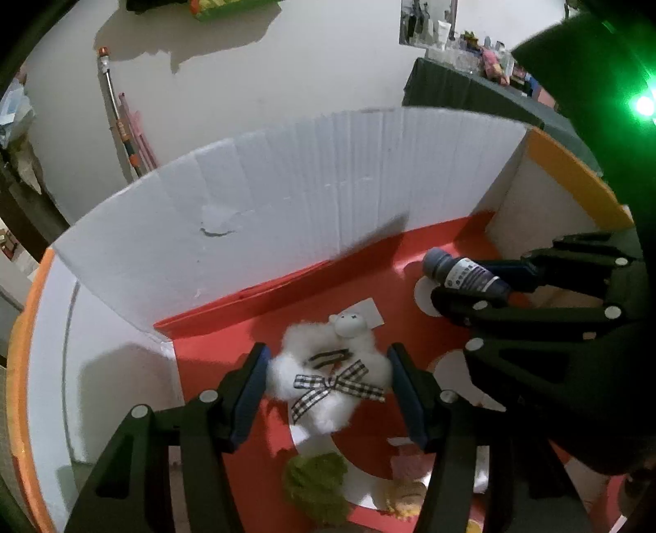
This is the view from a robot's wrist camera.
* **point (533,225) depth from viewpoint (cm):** 11.9
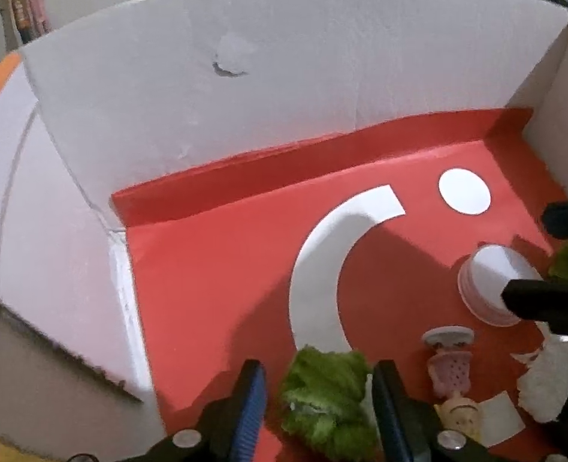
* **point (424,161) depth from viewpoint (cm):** 18.8
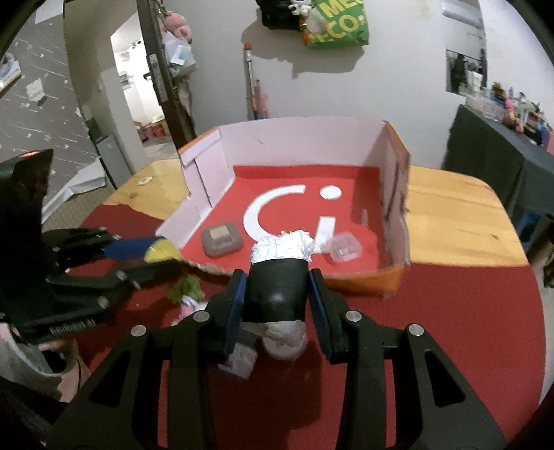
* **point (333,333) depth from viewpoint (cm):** 6.9
